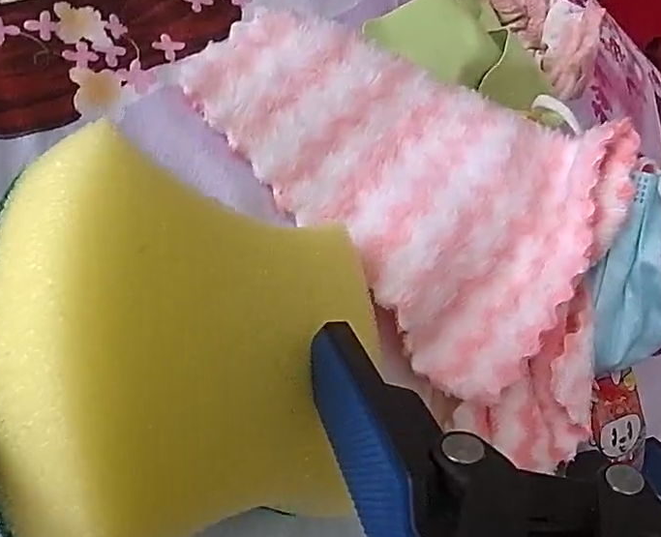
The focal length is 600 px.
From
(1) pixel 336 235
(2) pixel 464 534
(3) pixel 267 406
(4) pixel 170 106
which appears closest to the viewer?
(2) pixel 464 534

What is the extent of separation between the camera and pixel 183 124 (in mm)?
163

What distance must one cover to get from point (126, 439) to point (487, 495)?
0.054m

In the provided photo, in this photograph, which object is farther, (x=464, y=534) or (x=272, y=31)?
(x=272, y=31)

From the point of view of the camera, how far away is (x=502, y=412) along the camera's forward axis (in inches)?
7.60

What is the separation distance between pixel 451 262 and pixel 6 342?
13.1 centimetres

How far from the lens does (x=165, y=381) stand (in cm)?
9.2

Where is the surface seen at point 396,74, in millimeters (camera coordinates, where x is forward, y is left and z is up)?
(194, -24, 64)

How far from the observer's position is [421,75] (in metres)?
0.201

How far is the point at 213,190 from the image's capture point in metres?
0.162

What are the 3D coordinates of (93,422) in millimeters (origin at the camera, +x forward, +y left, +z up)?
(81, 34, -24)

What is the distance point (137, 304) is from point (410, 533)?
54mm

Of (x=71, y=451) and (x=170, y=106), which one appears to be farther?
(x=170, y=106)

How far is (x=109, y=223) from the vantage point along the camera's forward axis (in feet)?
0.290

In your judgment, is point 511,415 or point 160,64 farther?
point 511,415

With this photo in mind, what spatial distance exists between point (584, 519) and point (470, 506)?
0.021 m

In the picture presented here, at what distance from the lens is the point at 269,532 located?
0.490 feet

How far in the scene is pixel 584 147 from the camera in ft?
0.654

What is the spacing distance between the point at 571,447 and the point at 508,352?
0.200 ft

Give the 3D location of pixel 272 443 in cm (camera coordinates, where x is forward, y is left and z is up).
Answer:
(11.3, 1.0, -3.4)

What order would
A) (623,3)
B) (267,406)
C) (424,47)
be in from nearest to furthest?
(267,406) < (424,47) < (623,3)

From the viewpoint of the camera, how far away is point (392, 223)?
17.8 centimetres

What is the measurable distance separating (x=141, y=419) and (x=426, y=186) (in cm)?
12.3
